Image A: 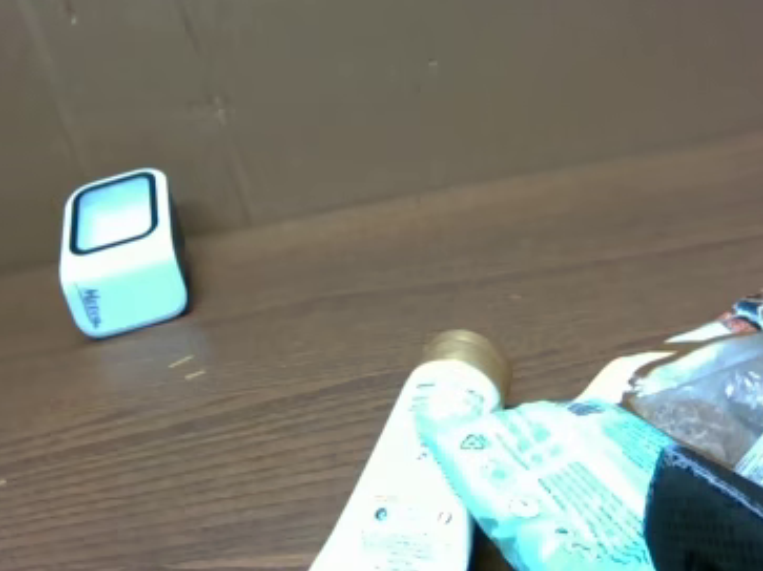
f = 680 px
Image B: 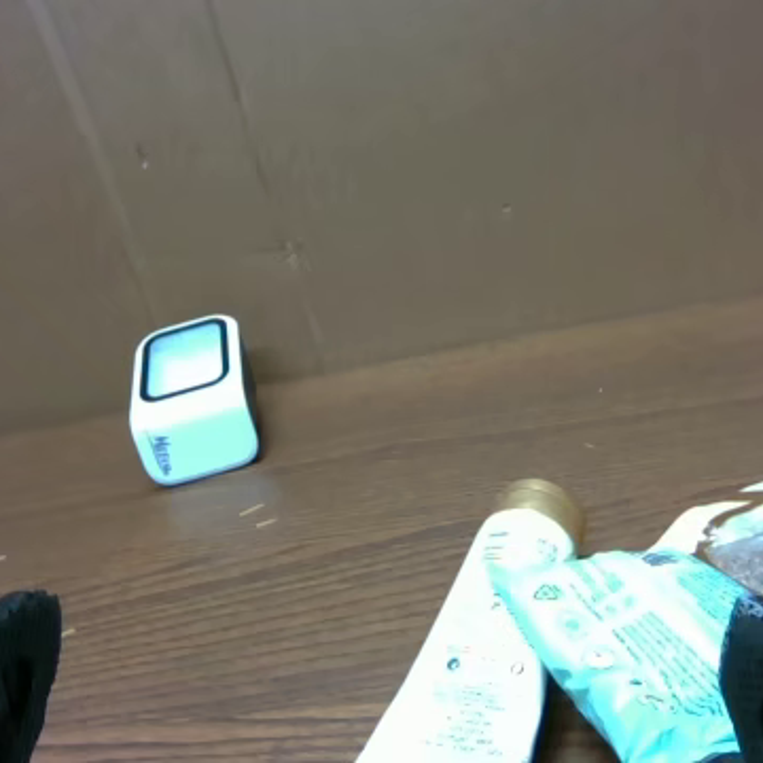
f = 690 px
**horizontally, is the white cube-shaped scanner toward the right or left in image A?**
Left

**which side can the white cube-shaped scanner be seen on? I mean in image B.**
Left

